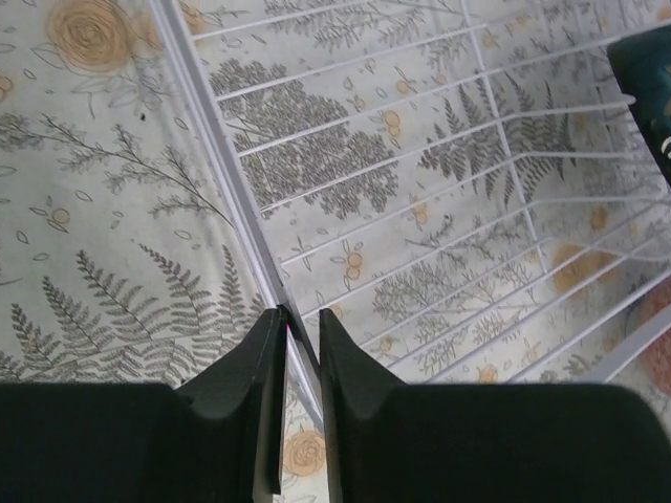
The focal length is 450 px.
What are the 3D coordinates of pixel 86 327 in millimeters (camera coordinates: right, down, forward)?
(-122, 37, 212)

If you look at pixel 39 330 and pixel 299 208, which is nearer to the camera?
pixel 39 330

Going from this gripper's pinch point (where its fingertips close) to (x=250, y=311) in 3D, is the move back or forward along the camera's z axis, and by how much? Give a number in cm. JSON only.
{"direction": "forward", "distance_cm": 10.1}

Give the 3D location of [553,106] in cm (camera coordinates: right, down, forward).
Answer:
(17.1, -11.4, 36.5)

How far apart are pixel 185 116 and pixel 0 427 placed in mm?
230

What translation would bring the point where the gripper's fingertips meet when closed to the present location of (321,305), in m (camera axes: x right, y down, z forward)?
(0.003, 0.012, 0.121)

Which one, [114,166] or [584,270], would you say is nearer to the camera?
[114,166]

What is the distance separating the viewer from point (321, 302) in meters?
0.27

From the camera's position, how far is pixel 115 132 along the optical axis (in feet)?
0.72

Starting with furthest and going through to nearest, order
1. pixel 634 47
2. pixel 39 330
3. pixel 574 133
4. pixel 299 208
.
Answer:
1. pixel 574 133
2. pixel 634 47
3. pixel 299 208
4. pixel 39 330

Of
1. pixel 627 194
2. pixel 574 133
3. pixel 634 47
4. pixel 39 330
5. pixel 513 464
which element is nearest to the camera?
pixel 513 464

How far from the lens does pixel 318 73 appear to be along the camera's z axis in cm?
27.3

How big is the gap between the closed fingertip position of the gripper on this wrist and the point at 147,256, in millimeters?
117

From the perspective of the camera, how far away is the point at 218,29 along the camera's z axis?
0.25 metres

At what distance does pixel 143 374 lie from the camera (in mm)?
223

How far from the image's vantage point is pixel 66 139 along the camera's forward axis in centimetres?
21.1

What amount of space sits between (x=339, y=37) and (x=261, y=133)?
0.08 m

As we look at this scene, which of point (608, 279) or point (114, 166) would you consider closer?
point (114, 166)

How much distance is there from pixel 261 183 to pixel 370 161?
0.245 feet

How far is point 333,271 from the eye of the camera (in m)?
0.27

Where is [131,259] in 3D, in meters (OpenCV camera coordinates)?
(-0.104, 0.004, 0.223)

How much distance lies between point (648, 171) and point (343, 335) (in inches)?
16.75

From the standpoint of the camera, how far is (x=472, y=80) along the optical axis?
32.9 centimetres

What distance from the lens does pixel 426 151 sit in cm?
30.8

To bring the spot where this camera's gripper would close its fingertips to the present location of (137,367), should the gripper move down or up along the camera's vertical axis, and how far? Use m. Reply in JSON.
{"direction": "down", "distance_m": 0.039}

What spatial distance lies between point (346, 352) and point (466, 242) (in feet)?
0.78

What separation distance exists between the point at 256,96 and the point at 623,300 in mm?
353
